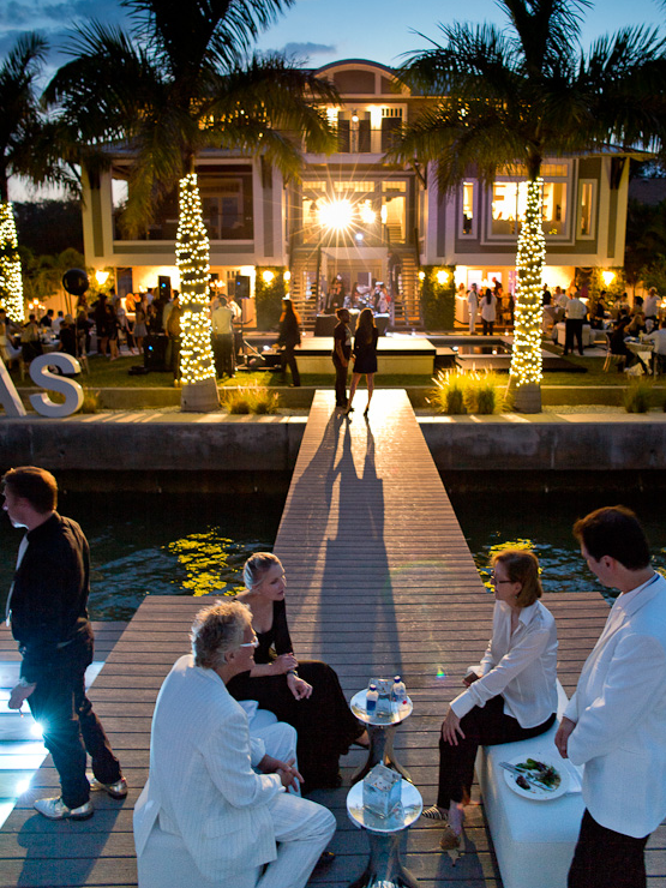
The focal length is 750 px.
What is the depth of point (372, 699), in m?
3.17
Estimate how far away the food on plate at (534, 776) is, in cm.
313.5
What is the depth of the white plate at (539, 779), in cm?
303.7
